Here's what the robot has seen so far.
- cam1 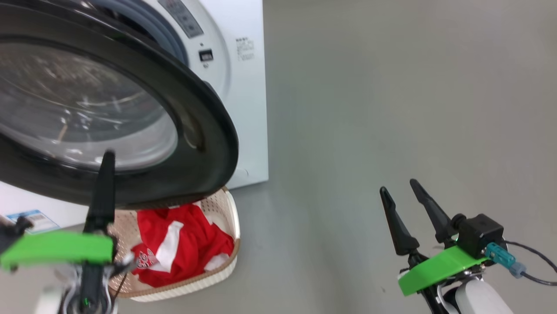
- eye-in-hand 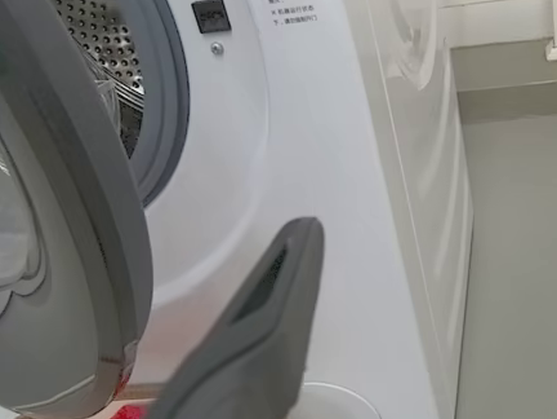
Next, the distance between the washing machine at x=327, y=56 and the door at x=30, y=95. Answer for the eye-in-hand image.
roughly 196 mm

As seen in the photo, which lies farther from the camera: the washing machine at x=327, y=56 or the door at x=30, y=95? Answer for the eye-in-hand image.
the washing machine

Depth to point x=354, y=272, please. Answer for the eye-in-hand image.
roughly 525 mm

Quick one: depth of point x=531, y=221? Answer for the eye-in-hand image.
roughly 964 mm

